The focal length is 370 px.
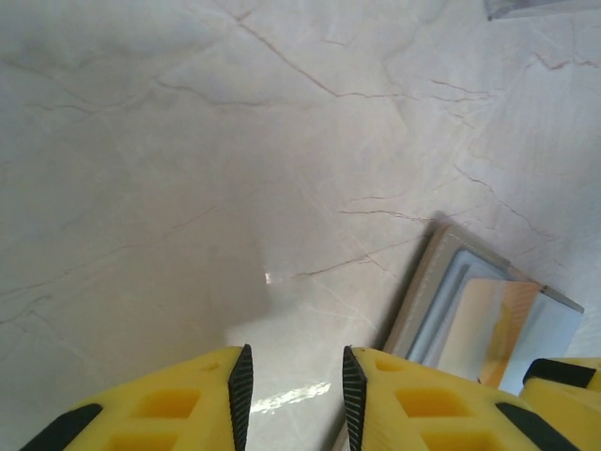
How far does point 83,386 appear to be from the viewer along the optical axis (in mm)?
81

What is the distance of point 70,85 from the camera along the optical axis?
2.54 inches

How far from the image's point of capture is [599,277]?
0.811 feet

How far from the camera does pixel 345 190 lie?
0.345ft

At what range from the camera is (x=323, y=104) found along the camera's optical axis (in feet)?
0.31

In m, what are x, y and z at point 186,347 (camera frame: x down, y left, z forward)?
(0.030, 0.027, 0.092)

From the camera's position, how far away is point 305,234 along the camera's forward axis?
0.335 ft

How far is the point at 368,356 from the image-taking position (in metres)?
0.08

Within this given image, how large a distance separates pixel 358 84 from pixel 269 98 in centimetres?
2.7

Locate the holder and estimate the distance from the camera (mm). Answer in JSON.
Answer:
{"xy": [429, 289], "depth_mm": 128}

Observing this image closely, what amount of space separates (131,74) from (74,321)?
0.05 meters

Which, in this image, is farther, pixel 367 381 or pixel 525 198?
pixel 525 198

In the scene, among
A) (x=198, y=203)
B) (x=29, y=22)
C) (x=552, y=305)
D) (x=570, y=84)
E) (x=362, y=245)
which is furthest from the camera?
(x=552, y=305)

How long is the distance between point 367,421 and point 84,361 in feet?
0.20

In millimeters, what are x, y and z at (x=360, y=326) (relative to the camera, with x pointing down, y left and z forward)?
(34, -22, 126)

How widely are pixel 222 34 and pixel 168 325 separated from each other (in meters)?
0.07

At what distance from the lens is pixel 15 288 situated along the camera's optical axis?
69 mm
